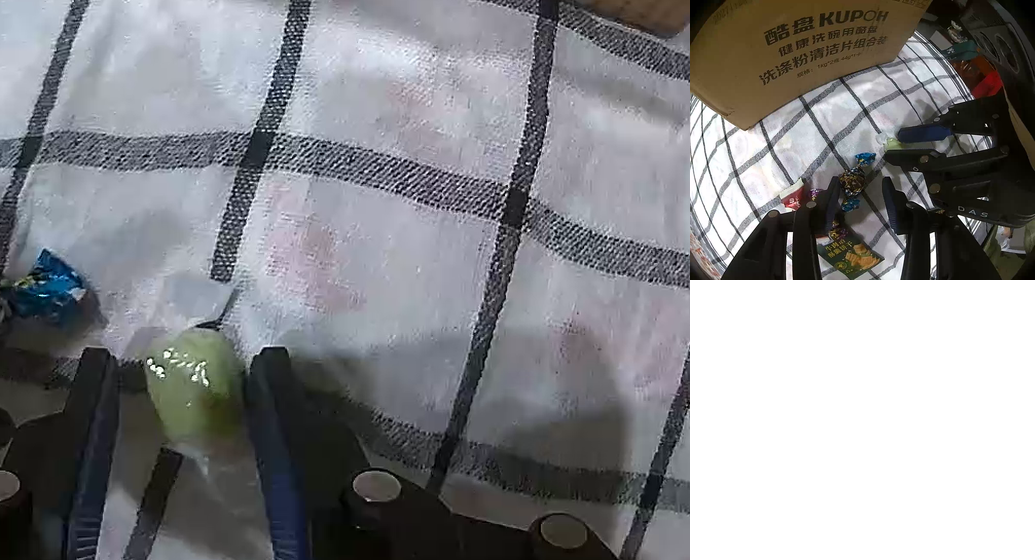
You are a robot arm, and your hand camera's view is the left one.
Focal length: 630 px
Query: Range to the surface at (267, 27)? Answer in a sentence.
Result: I'd estimate 14.0 centimetres.
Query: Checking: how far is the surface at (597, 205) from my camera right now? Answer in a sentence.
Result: It's about 14.0 centimetres away.
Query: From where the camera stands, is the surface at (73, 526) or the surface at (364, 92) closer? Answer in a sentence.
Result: The surface at (73, 526) is nearer.
